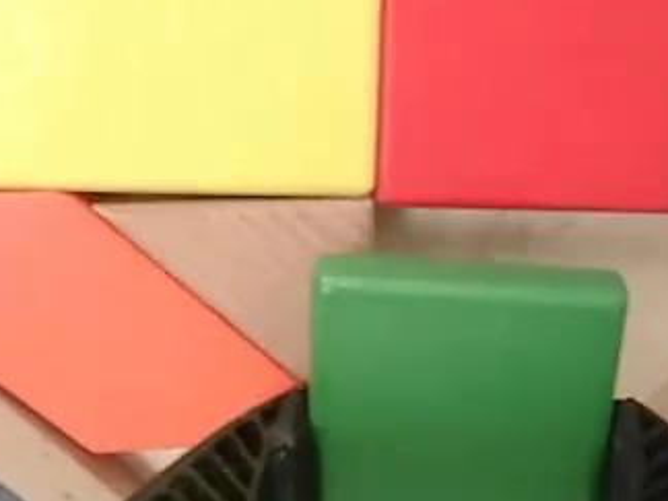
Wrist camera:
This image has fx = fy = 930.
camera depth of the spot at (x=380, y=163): 11.7 centimeters.
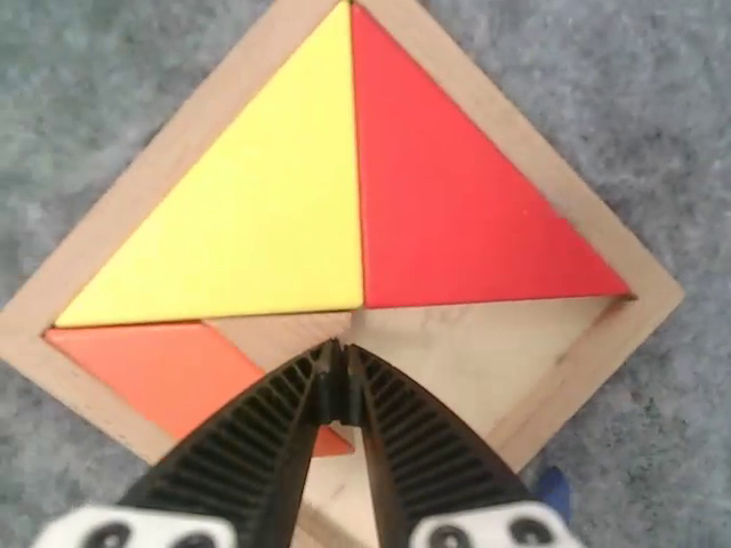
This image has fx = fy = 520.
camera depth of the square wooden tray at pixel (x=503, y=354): 14.2 centimeters.
